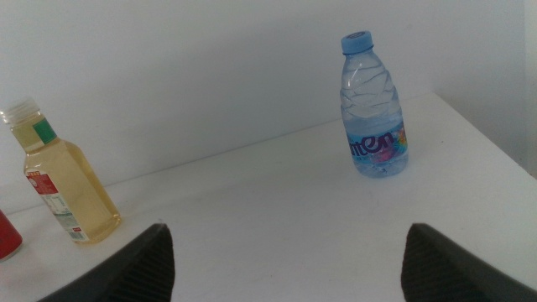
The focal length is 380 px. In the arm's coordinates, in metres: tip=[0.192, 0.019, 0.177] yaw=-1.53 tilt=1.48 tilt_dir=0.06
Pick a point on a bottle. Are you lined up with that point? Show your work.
Bottle: pixel (372, 114)
Going straight down, the gripper lands: below the image
Error right in the image ~ 0.083 m
Error up in the image ~ 0.286 m
Image right, in the arm's axes = (cos(yaw), sin(yaw)) = (cos(-1.53), sin(-1.53)) = (0.041, -0.999)
Image up, in the arm's axes = (-sin(yaw), cos(yaw)) = (0.999, 0.041)
Move = error right * image right + error up * image up = 0.083 * (0.041, -0.999) + 0.286 * (0.999, 0.041) = (0.289, -0.071) m
New position = tip + move = (0.192, 0.019) + (0.289, -0.071) = (0.481, -0.052) m
Distance to move = sqrt(0.289**2 + (-0.071)**2) = 0.298 m
Lined up (within 0.02 m)? 0.298 >= 0.02, so no
